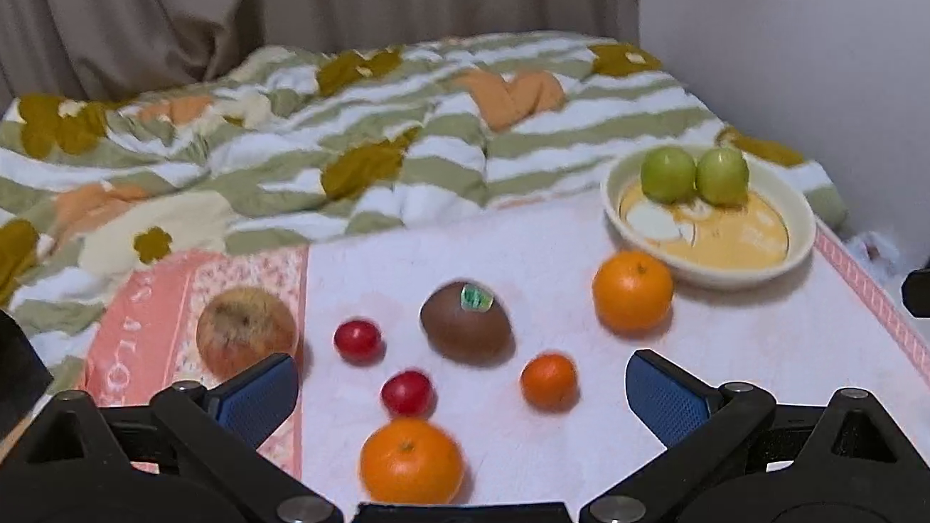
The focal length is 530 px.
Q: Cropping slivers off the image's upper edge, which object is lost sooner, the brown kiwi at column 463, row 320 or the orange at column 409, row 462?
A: the brown kiwi
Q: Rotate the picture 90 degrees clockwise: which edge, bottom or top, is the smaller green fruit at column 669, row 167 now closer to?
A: bottom
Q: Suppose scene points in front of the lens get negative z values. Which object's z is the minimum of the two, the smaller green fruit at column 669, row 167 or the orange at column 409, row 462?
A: the smaller green fruit
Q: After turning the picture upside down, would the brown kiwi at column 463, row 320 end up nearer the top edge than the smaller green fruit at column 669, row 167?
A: yes
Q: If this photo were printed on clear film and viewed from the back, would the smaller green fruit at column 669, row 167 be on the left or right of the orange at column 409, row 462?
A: left
